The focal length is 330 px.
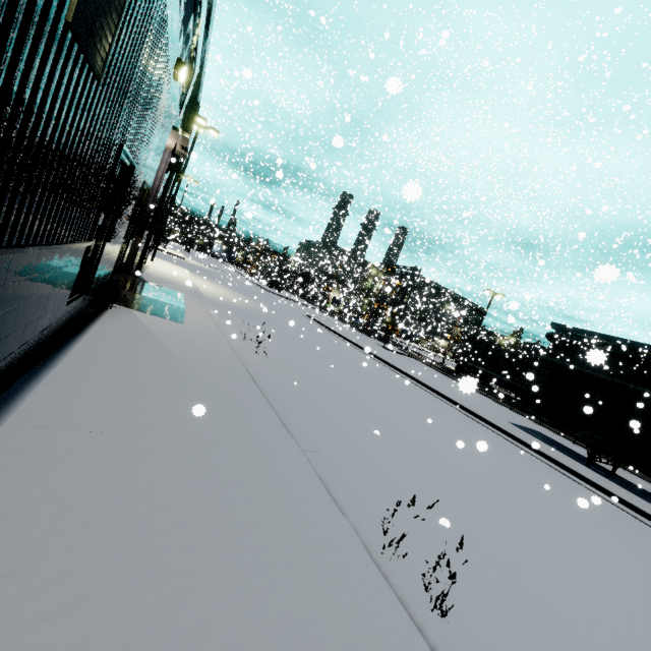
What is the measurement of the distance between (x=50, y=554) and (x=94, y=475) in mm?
824

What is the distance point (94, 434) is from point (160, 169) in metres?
11.6

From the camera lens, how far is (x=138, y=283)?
11727 mm

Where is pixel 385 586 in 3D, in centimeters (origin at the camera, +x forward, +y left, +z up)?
(309, -56, -248)

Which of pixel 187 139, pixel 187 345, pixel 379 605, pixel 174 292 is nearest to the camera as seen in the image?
pixel 379 605

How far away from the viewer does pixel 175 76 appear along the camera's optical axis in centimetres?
679

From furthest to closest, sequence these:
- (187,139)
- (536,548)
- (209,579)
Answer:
(187,139), (536,548), (209,579)

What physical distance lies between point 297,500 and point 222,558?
1.23 m

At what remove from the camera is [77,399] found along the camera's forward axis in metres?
4.01

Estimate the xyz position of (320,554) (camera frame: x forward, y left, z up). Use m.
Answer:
(3.15, 0.04, -2.22)

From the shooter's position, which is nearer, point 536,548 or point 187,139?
point 536,548

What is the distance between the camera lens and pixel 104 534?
250cm

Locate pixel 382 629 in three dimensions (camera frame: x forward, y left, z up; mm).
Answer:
(2648, -468, -2470)

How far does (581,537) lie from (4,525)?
9281mm

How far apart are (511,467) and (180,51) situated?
13969mm

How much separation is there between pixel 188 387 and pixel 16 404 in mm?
2319

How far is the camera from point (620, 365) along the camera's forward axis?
36.9 meters

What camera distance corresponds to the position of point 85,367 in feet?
15.8

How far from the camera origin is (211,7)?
26.0 feet

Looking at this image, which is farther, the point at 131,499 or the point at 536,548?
the point at 536,548

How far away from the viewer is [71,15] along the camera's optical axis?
222cm

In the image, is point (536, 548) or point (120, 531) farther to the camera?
point (536, 548)

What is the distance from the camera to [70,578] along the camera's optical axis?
212 cm
